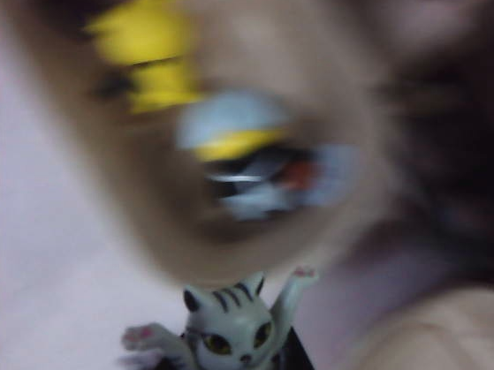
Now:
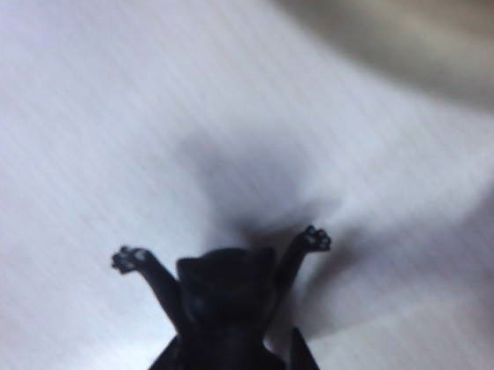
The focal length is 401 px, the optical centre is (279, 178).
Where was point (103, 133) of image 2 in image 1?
[83, 302]
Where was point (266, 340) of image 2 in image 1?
out of view
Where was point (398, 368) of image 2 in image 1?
out of view
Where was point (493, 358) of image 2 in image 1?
out of view
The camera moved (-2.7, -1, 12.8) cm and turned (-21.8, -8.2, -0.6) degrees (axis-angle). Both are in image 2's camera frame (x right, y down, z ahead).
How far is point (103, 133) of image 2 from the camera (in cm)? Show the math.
Match in image 1: (83, 302)
Lens distortion: small
With the camera's turn undone = (83, 302) rotated by (21.8, 8.2, 0.6) degrees = (156, 141)
Disparity in x = 156 - 103 = 53 px
Pixels from centre = 156 - 279 = -123 px
Depth = (focal length * move right - pixels from centre * move ahead) / disparity = (401 * (-2.7) - (-123) * 12.8) / 53 = (-1082.7 - (-1574.4)) / 53 = 491.7 / 53 = 9.3 cm
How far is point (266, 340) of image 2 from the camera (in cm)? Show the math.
Match in image 1: out of view, so can't triangulate
Depth ≈ 10.9 cm
